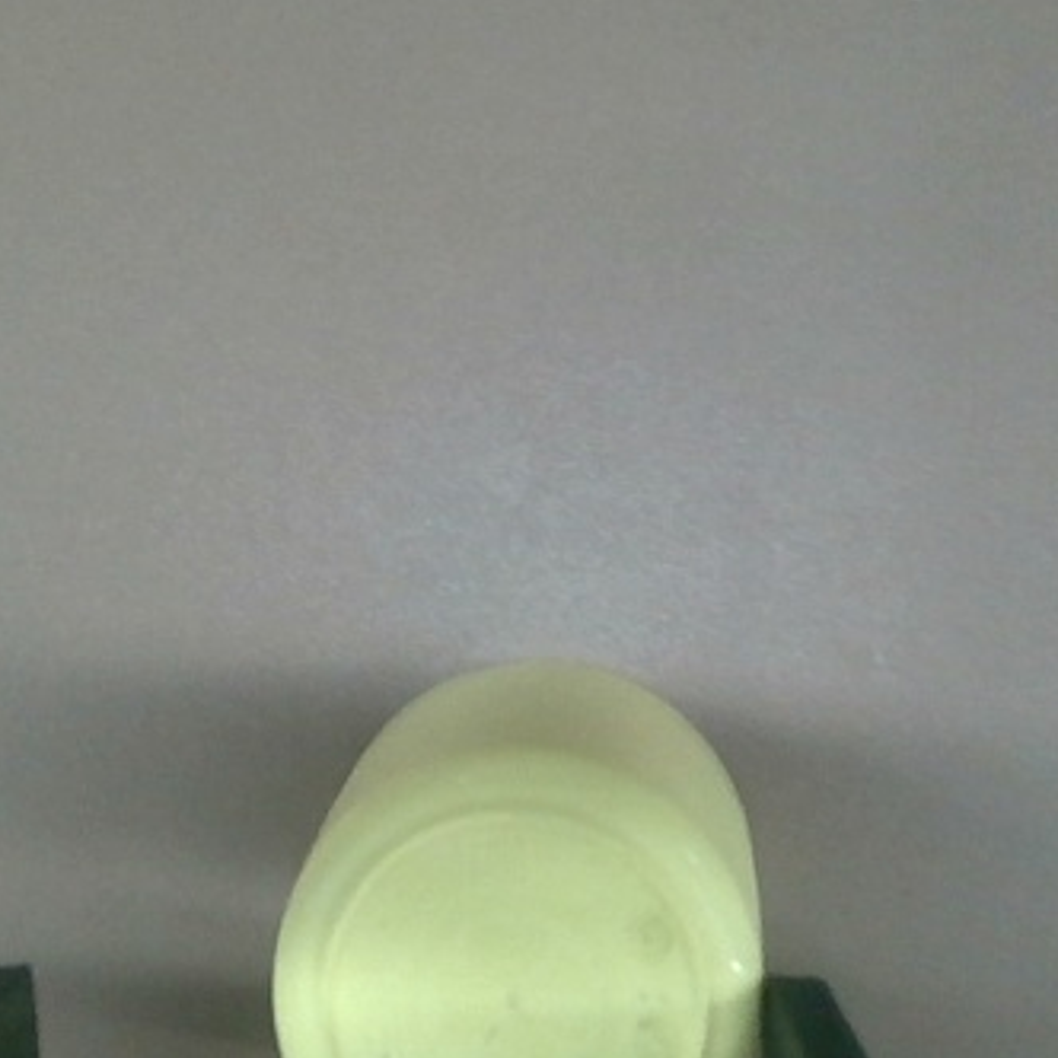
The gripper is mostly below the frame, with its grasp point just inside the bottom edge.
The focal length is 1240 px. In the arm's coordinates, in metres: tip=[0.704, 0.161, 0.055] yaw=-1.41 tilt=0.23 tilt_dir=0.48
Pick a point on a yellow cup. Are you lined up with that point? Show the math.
Yellow cup: at (530, 989)
Spot straight below the gripper: (411, 1008)
Gap right in the picture ~ 0.017 m
Gap up in the picture ~ 0.008 m
Picture right, in the arm's axes = (cos(yaw), sin(yaw)) = (cos(-1.41), sin(-1.41)) = (0.160, -0.987)
Picture up, in the arm's axes = (-sin(yaw), cos(yaw)) = (0.987, 0.160)
Move = gap right * picture right + gap up * picture up = 0.017 * (0.160, -0.987) + 0.008 * (0.987, 0.160) = (0.011, -0.015) m
Target = tip + move = (0.704, 0.161) + (0.011, -0.015) = (0.715, 0.146) m
Distance to move = sqrt(0.011**2 + (-0.015)**2) = 0.019 m
Lined up (within 0.02 m)? 0.019 < 0.02, so yes
